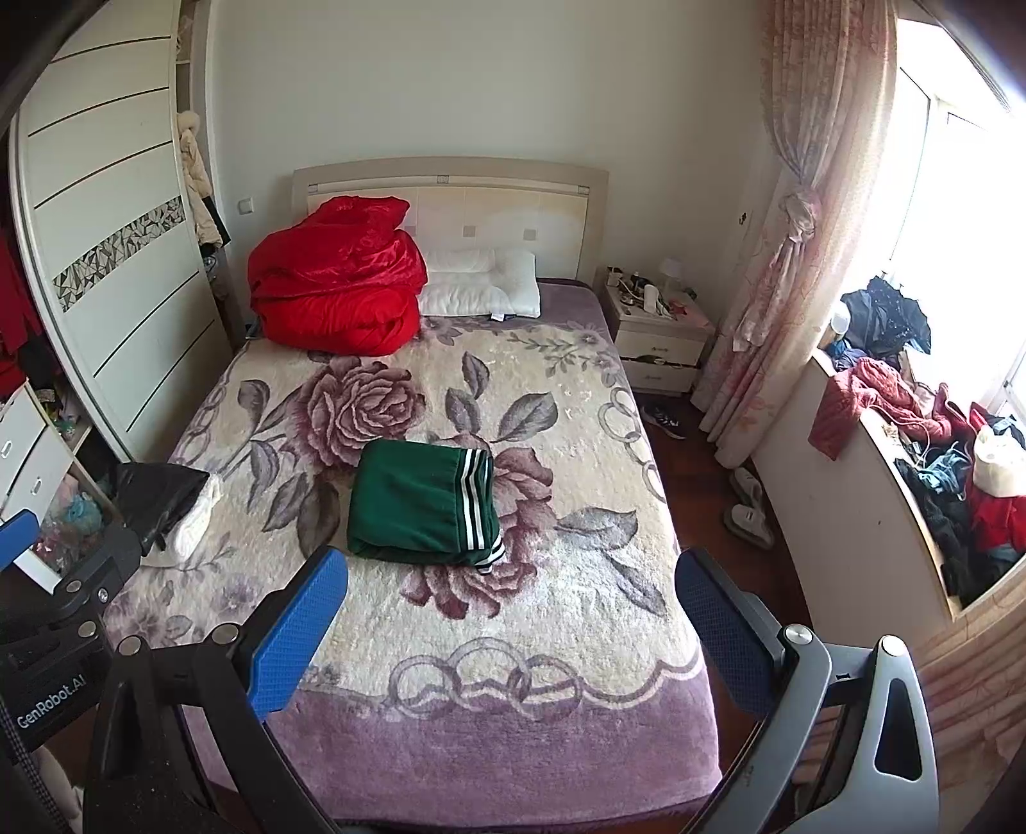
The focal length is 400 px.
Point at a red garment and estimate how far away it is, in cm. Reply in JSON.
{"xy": [336, 282], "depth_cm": 126.3}
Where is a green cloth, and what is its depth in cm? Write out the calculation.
Position in the image: (422, 505)
Edge pixels: (351, 496), (495, 511)
Span in pixels = √((495 - 351)² + (511 - 496)²) = 145 px
Actual span ≈ 37.4 cm
Distance = focal length × actual span / span in pixels = 400 × 37.4 / 145 = 103.2 cm
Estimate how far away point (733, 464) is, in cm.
194.2
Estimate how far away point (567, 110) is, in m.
1.28
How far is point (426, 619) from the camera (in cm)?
83.0
